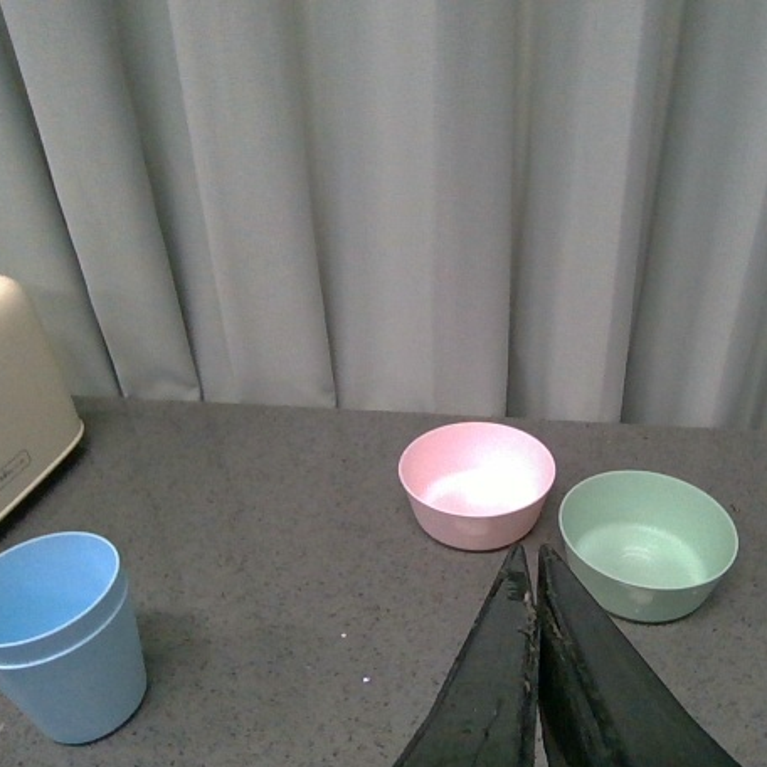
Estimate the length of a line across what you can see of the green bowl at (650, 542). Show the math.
True size: about 12.0 cm
Opposite edges: (585, 480), (704, 599)
Size in pixels = sqrt((704 - 585)^2 + (599 - 480)^2) = 168 px
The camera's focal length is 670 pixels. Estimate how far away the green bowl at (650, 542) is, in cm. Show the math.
Distance from the camera = focal length * true size / size in pixels = 670 * 12.0 / 168 = 47.9 cm
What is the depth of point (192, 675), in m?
0.408
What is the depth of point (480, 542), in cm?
48.6
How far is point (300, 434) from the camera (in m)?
0.638
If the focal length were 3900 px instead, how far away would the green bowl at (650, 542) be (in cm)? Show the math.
Distance from the camera = focal length * true size / size in pixels = 3900 * 12.0 / 168 = 278.6 cm
